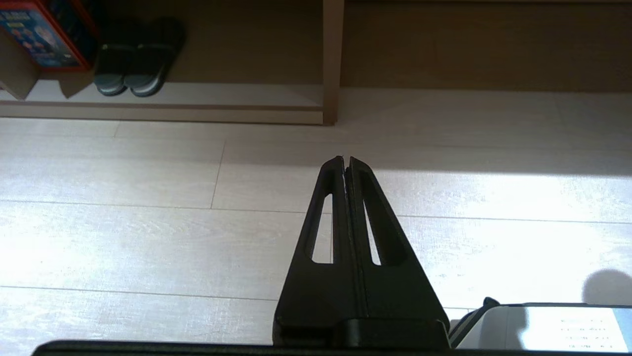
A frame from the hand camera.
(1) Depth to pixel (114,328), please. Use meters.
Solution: 0.659 meters
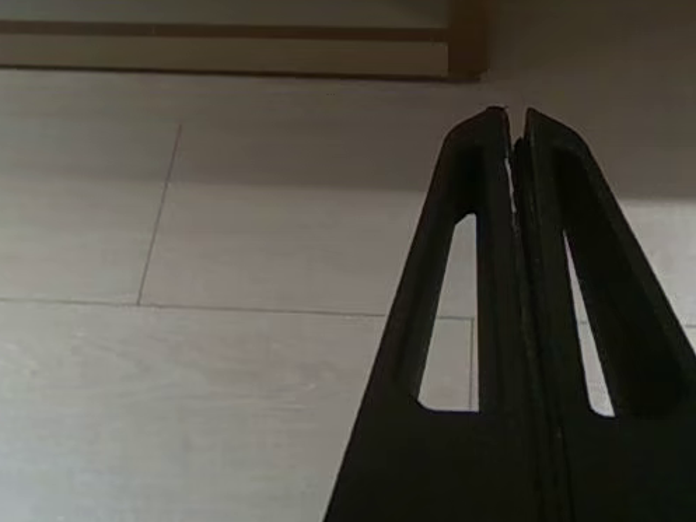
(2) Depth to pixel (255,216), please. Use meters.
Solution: 0.847 meters
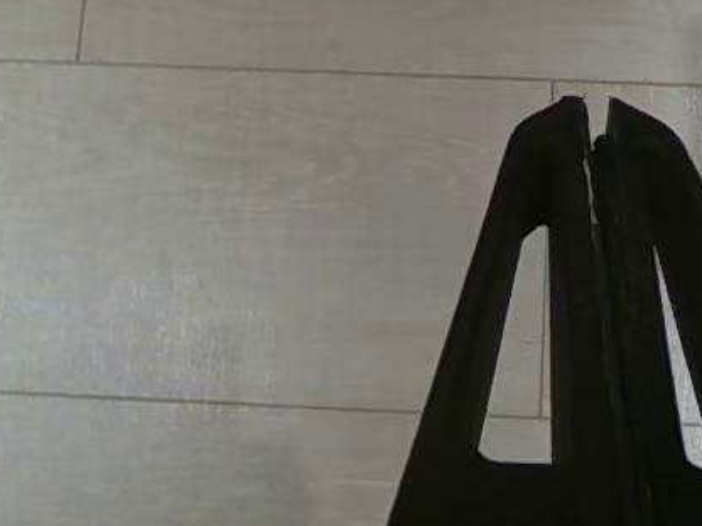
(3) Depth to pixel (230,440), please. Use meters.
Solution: 0.654 meters
